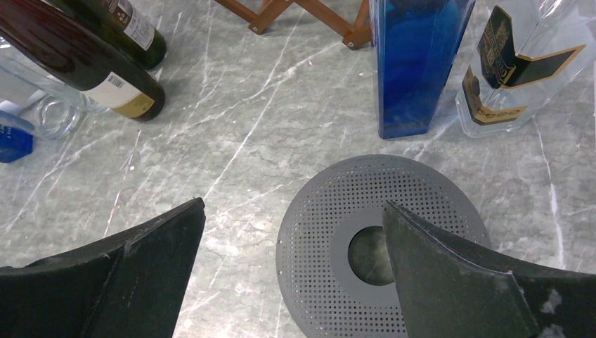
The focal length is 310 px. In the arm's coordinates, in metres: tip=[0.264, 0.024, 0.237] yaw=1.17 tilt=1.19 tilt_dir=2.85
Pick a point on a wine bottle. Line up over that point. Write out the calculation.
Wine bottle: at (62, 47)
Going straight down, the gripper lands at: (340, 235)
Offset right in the image ≈ -0.292 m
Offset up in the image ≈ 0.202 m
Image right, in the arm's axes = (cos(yaw), sin(yaw)) = (cos(1.17), sin(1.17)) = (0.390, 0.921)
Image up, in the arm's axes = (-sin(yaw), cos(yaw)) = (-0.921, 0.390)
Move = offset right × image right + offset up × image up = -0.292 × (0.390, 0.921) + 0.202 × (-0.921, 0.390) = (-0.300, -0.190) m
Target = tip + move = (0.264, 0.024) + (-0.300, -0.190) = (-0.036, -0.166) m
Length of the move = √((-0.300)² + (-0.190)²) = 0.355 m
Lined up to begin with (within 0.02 m)? 0.355 ≥ 0.02, so no
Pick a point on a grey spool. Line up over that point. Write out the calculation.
Grey spool: at (340, 306)
Going straight down, the gripper lands at: (340, 235)
Offset right in the image ≈ -0.002 m
Offset up in the image ≈ -0.065 m
Image right, in the arm's axes = (cos(yaw), sin(yaw)) = (cos(1.17), sin(1.17)) = (0.390, 0.921)
Image up, in the arm's axes = (-sin(yaw), cos(yaw)) = (-0.921, 0.390)
Move = offset right × image right + offset up × image up = -0.002 × (0.390, 0.921) + (-0.065) × (-0.921, 0.390) = (0.059, -0.027) m
Target = tip + move = (0.264, 0.024) + (0.059, -0.027) = (0.323, -0.003) m
Length of the move = √(0.059² + (-0.027)²) = 0.065 m
Lined up to begin with (within 0.02 m)? 0.065 ≥ 0.02, so no
